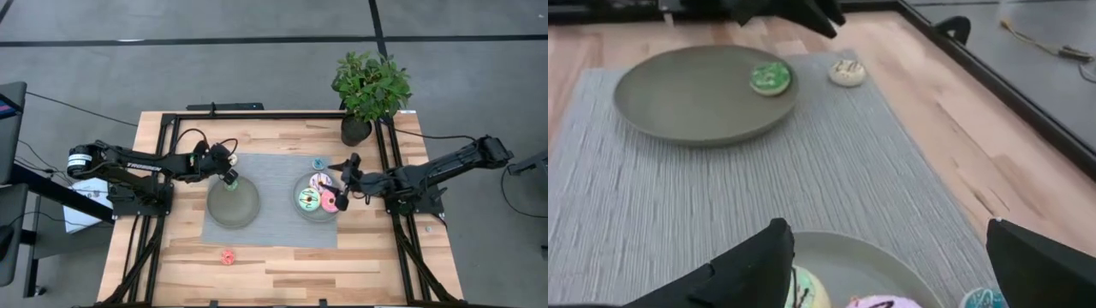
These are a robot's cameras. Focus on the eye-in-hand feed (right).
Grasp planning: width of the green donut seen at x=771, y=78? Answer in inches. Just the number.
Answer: 1.9
